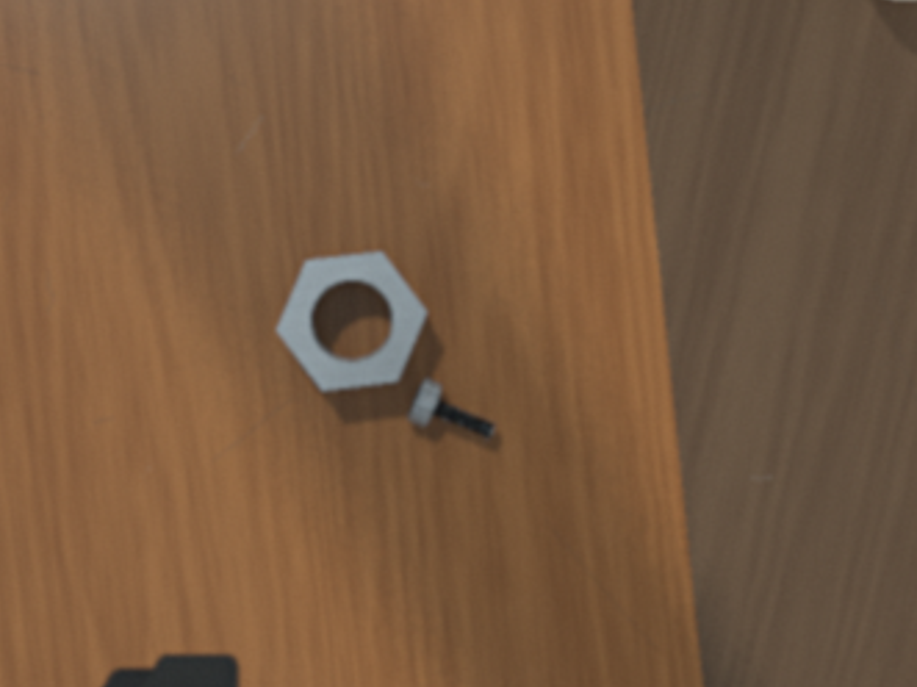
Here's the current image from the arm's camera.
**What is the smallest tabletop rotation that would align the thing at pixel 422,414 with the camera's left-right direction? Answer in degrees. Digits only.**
24

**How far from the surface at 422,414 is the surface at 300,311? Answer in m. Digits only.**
0.048

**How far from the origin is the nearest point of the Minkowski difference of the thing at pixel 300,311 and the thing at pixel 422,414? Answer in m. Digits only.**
0.008

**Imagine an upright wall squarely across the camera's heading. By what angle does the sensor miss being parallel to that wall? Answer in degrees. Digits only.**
85

